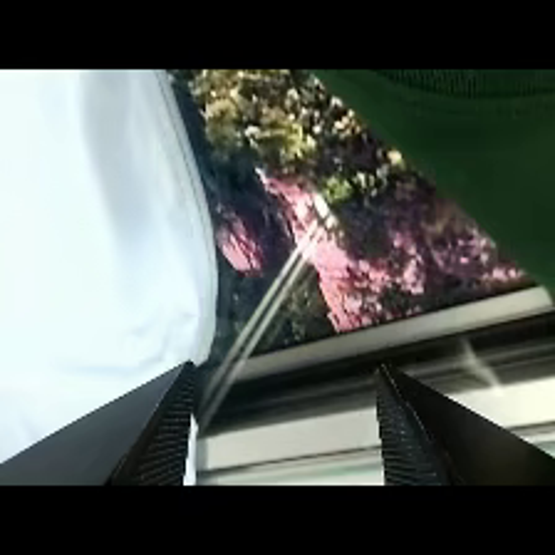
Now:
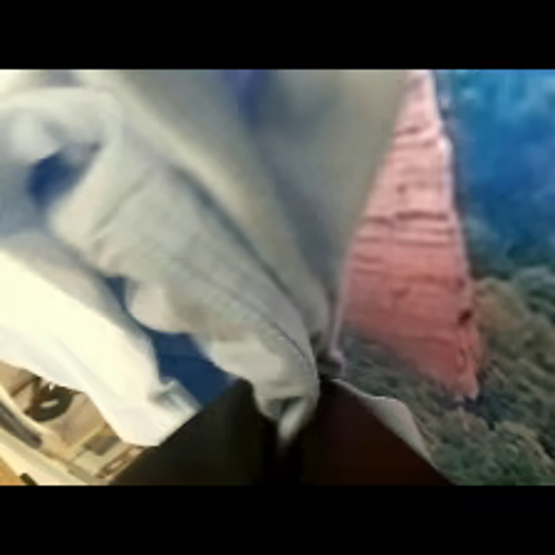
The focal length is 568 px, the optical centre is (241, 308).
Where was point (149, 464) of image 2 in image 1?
on the gripper
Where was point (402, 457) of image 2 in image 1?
on the gripper
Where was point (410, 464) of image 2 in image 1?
on the gripper
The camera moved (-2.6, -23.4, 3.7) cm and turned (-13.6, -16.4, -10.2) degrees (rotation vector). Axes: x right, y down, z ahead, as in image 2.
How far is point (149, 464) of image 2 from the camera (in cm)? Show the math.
In image 1: it moves with the camera, so can't triangulate
Estimated depth ≈ 11.1 cm
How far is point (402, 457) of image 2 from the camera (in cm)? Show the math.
In image 1: it moves with the camera, so can't triangulate
Estimated depth ≈ 11.1 cm
